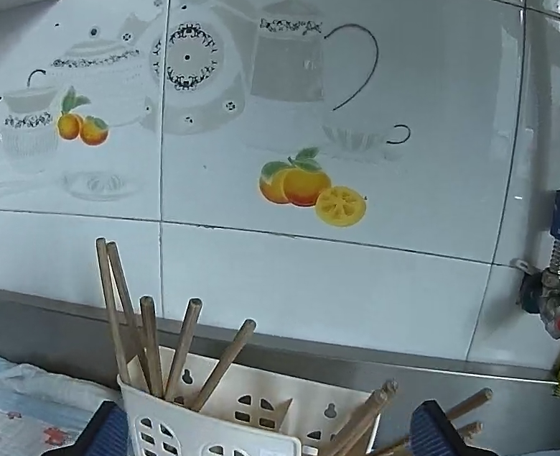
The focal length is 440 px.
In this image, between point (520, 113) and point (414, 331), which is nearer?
point (520, 113)

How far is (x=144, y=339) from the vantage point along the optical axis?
31.6 centimetres

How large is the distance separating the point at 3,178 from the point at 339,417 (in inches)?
17.97

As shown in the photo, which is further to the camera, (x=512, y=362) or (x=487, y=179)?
(x=512, y=362)

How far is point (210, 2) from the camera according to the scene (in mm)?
377

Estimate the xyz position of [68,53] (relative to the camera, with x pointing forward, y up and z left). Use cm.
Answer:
(40.7, 19.2, 21.9)

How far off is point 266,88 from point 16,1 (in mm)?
296

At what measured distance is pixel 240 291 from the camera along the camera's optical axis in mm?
445

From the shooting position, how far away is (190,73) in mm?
397

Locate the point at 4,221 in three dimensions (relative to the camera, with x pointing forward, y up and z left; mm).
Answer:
(472, 18, 338)

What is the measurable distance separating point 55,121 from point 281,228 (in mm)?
271

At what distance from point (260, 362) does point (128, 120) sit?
0.914 feet

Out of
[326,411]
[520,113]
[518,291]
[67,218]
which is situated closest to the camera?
[326,411]

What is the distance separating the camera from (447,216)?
15.47 inches

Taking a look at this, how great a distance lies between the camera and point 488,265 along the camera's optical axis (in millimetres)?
397

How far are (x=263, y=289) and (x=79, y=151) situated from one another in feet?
0.804

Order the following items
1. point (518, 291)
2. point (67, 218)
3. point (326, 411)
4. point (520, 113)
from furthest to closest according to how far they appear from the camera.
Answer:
point (67, 218) > point (518, 291) > point (520, 113) > point (326, 411)

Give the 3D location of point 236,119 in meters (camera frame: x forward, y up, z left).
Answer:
(0.402, 0.101, 0.039)

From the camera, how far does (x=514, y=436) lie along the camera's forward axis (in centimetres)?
40.7

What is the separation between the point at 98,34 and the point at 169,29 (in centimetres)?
8.0

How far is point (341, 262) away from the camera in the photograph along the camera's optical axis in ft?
1.382

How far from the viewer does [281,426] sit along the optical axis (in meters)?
0.333

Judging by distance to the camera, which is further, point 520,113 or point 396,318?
point 396,318
